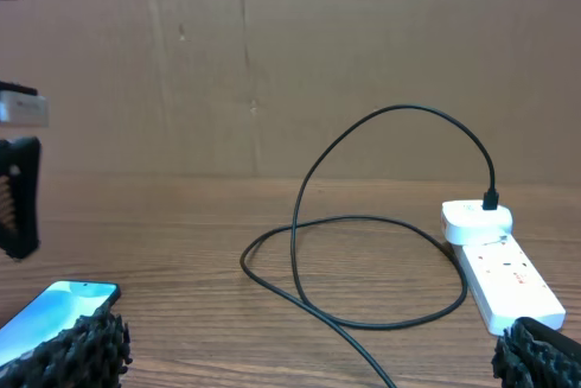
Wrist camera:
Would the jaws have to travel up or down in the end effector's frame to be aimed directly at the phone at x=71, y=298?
Down
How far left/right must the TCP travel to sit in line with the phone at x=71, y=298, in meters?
Left 0.243 meters
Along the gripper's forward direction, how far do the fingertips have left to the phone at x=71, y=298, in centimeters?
21.9 centimeters
